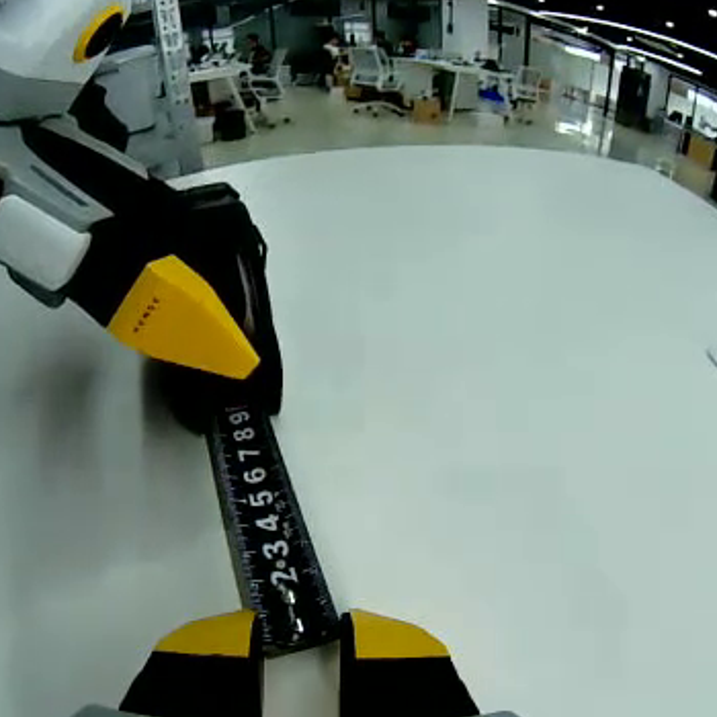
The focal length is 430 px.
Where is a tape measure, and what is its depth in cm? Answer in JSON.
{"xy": [283, 586], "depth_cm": 11.4}
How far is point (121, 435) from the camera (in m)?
0.186
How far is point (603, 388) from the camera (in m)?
0.185
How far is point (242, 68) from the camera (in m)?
3.290
